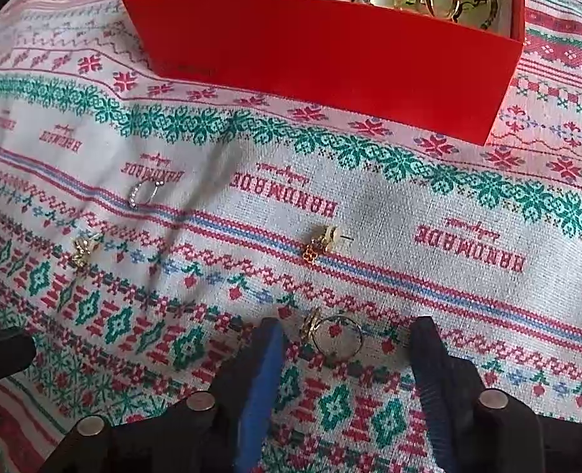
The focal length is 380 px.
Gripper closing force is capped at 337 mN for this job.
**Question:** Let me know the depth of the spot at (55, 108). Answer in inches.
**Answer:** 7.4 inches

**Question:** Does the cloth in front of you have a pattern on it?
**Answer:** Yes, it does.

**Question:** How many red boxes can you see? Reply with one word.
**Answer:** One

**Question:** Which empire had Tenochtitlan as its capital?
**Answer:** Tenochtitlan was the capital of the Aztec Empire.

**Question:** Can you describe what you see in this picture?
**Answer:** Small pieces of jewelry lie on a patterned cloth printed with the word HANDMADE, with a red box behind them and dark gripper fingers in the foreground.

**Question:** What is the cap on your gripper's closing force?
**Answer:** 337 mN

